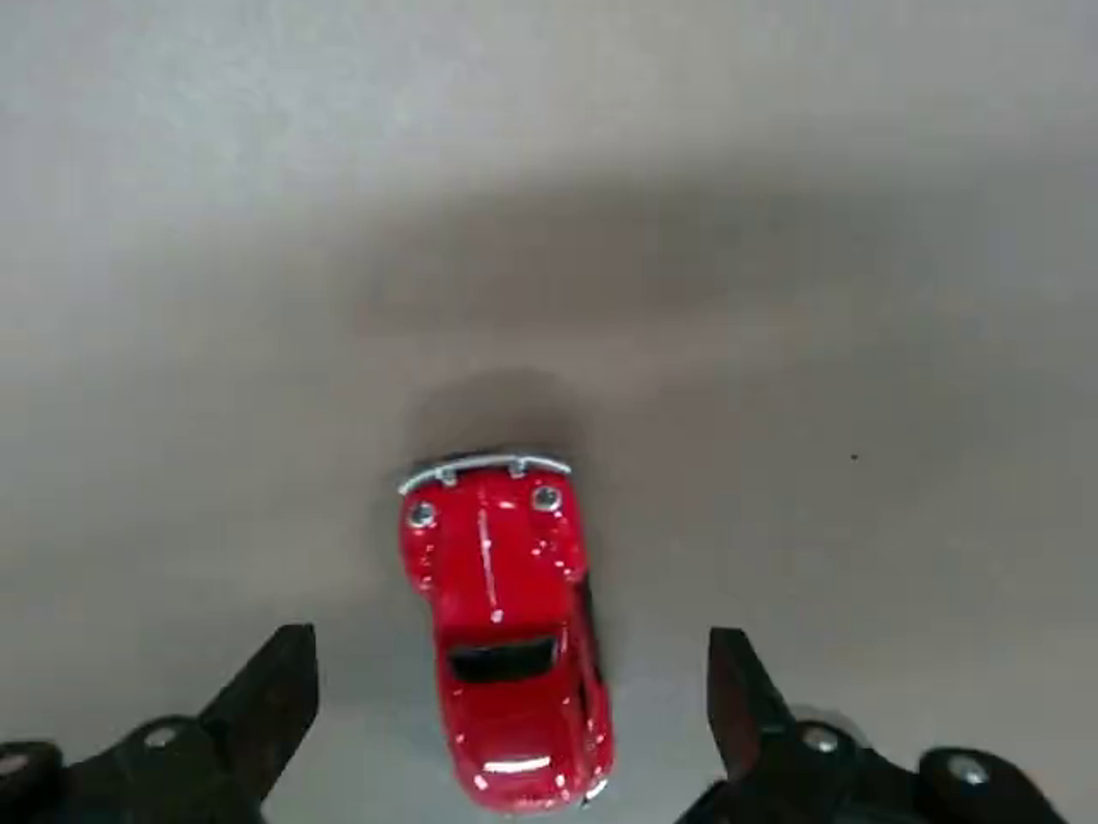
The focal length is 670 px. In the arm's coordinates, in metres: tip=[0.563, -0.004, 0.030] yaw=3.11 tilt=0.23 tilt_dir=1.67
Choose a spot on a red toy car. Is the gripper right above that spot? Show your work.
Red toy car: pixel (503, 630)
Going straight down, the gripper lands at: (517, 633)
Gap right in the picture ≈ -0.003 m
Gap up in the picture ≈ 0.001 m
Picture right, in the arm's axes = (cos(yaw), sin(yaw)) = (cos(3.11), sin(3.11)) = (-1.000, 0.032)
Picture up, in the arm's axes = (-sin(yaw), cos(yaw)) = (-0.032, -1.000)
Move = gap right × picture right + gap up × picture up = -0.003 × (-1.000, 0.032) + 0.001 × (-0.032, -1.000) = (0.003, -0.001) m
New position = tip + move = (0.563, -0.004) + (0.003, -0.001) = (0.566, -0.005) m
Distance to move = √(0.003² + (-0.001)²) = 0.003 m
Lined up (within 0.02 m)? 0.003 < 0.02, so yes
